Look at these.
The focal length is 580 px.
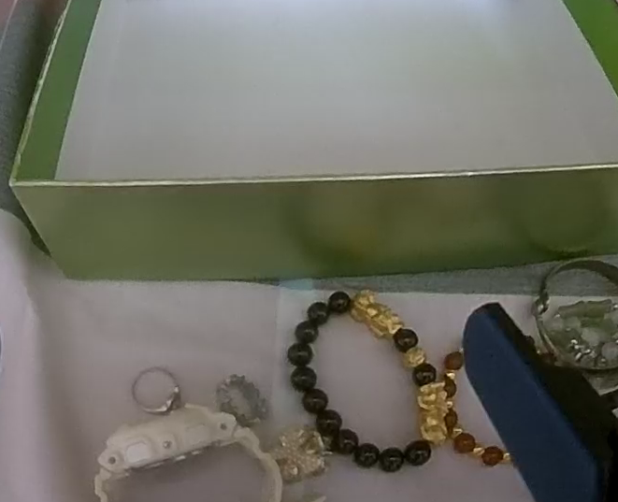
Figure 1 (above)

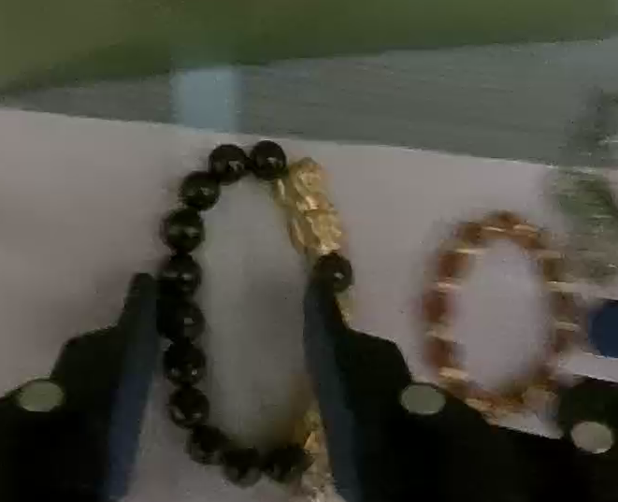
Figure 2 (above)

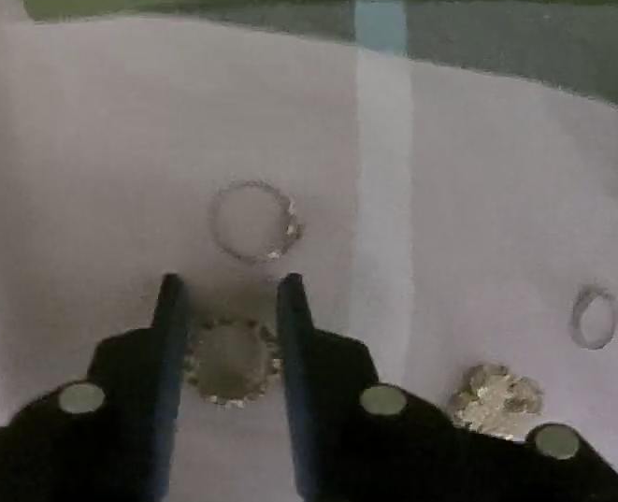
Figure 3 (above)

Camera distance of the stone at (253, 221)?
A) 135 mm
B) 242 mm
A
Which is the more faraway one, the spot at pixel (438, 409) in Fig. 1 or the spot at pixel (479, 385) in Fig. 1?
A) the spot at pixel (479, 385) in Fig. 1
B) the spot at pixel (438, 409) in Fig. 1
B
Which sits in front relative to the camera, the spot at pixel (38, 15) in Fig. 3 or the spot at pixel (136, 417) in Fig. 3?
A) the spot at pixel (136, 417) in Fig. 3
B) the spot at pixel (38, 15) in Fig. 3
A
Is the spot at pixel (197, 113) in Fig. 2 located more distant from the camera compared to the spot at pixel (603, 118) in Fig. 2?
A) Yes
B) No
B
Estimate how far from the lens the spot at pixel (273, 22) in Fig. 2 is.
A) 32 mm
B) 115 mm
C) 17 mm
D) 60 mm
B
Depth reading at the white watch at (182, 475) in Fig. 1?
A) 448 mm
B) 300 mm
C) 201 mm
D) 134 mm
C
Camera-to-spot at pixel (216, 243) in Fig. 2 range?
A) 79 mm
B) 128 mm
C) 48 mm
B
